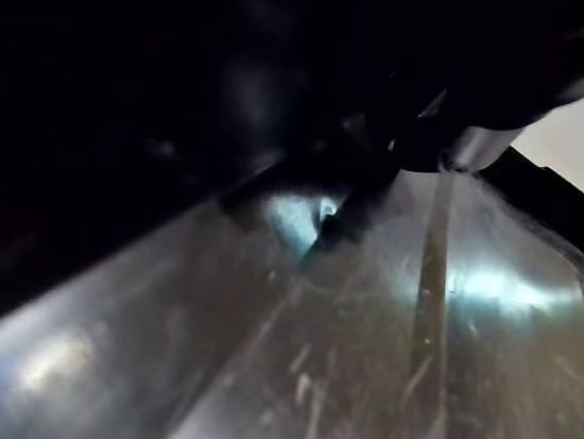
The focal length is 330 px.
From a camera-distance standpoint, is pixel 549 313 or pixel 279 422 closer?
pixel 279 422

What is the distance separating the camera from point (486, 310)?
0.10m

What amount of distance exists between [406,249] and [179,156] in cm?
6.8

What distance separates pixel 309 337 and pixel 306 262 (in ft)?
0.06

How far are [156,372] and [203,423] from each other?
2.6 centimetres

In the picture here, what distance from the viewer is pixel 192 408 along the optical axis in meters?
0.07

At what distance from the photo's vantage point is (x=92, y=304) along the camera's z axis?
0.06 m

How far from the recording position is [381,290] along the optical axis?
8.6cm

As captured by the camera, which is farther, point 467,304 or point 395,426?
point 467,304

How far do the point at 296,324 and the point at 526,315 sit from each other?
0.272 feet

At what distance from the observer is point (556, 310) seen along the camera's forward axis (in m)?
0.12

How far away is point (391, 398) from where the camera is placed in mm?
68

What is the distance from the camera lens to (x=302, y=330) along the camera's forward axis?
71mm

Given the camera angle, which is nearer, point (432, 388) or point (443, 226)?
point (432, 388)

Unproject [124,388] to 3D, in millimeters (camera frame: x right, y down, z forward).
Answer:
(-36, 36, 70)

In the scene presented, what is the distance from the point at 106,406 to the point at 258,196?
0.205 feet

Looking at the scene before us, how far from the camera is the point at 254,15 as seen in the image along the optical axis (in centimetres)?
7.8

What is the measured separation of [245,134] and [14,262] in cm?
5.8

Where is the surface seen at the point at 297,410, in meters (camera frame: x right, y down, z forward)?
(0.001, 0.036, 0.060)

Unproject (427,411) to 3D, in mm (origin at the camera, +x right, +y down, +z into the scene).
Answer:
(29, 41, 70)

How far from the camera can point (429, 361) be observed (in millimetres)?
79
